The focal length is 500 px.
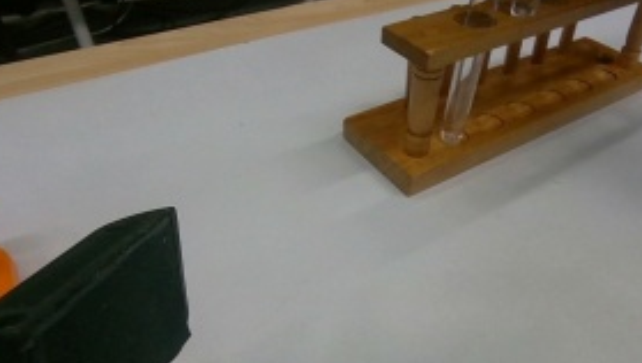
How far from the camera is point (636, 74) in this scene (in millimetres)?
353

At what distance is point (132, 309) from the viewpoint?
7.6 cm

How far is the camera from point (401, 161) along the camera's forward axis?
0.907 feet

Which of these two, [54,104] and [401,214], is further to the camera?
[54,104]

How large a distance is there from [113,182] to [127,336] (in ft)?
0.772

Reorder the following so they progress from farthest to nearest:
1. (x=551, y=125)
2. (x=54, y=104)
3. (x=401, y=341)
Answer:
(x=54, y=104) → (x=551, y=125) → (x=401, y=341)

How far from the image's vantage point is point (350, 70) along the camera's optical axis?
1.278ft

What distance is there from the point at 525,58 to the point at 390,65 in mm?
104

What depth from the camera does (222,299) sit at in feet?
0.749

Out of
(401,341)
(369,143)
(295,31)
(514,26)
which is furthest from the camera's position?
(295,31)

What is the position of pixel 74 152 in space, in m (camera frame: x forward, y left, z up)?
(0.316, 0.145, 0.016)

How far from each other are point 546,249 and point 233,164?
0.182 m

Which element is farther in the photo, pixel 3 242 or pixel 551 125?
pixel 551 125

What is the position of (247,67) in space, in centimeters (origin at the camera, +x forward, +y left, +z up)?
(39.3, 5.4, 8.6)

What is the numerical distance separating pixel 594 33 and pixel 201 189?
37.1 cm

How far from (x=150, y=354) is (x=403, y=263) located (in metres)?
0.174

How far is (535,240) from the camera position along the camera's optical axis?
24.8cm

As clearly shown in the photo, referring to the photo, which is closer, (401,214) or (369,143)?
(401,214)

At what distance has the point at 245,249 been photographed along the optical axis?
0.251 m

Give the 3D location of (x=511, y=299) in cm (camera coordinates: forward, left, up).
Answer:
(22.0, -8.8, -5.5)

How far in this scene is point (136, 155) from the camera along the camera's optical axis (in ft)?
1.025

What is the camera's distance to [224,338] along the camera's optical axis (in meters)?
0.213

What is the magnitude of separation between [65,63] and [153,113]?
14.8cm
